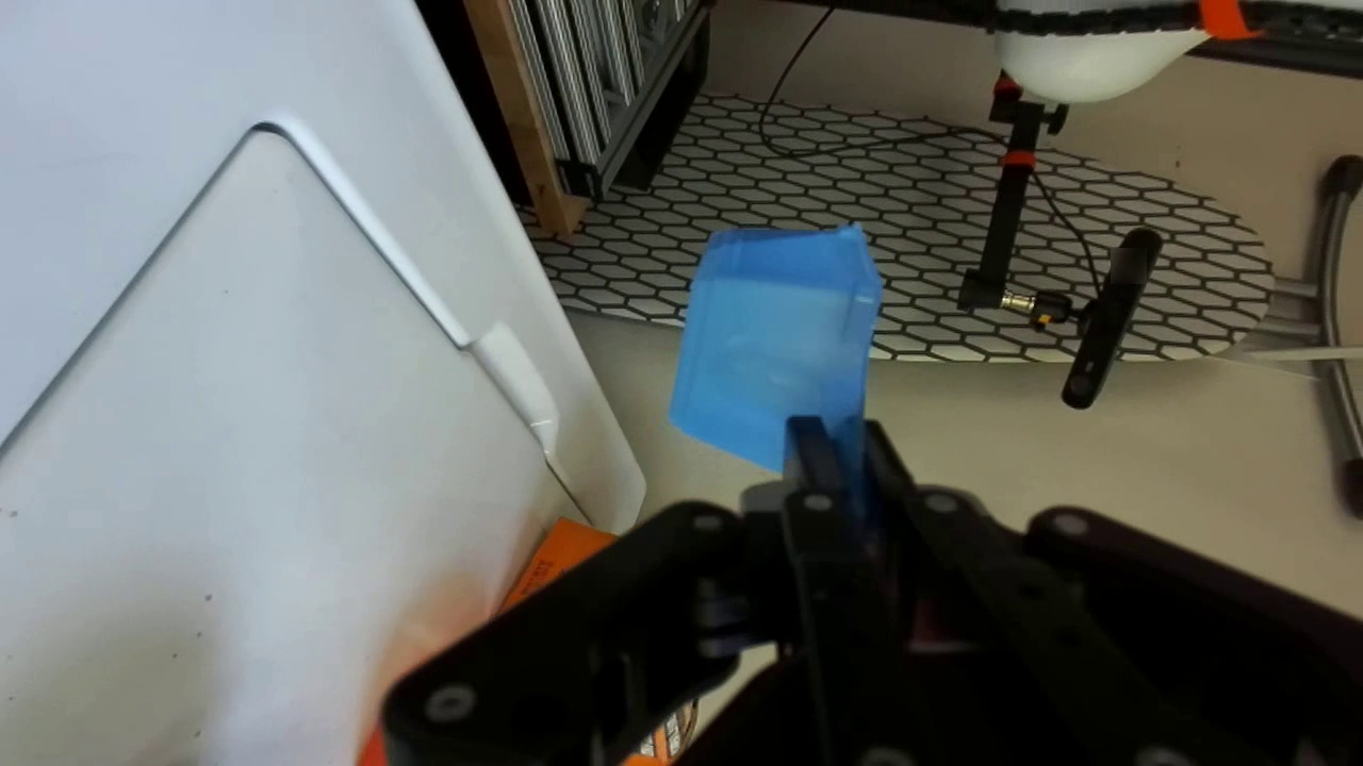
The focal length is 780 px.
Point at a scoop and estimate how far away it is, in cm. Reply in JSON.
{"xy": [775, 342], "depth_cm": 17.7}
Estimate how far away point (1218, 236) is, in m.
0.88
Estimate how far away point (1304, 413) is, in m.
0.84
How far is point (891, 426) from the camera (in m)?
0.89
